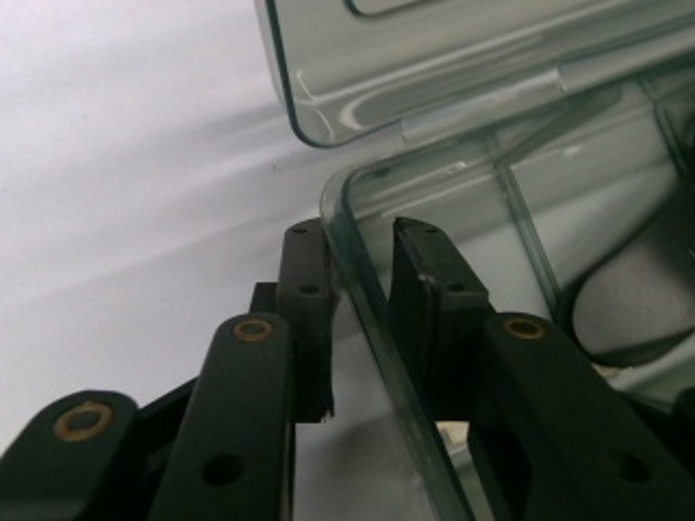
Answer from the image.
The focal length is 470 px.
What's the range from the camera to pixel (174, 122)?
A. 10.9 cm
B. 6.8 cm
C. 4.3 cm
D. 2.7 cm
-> A.
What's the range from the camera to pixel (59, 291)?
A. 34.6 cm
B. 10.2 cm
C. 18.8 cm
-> B.
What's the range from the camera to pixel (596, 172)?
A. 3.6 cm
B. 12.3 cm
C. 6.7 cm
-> B.
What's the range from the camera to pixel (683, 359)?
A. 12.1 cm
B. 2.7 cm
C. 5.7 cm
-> A.
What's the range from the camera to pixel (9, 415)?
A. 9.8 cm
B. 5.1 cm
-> A.
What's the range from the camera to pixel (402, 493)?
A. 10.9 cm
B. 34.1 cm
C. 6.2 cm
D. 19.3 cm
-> A.
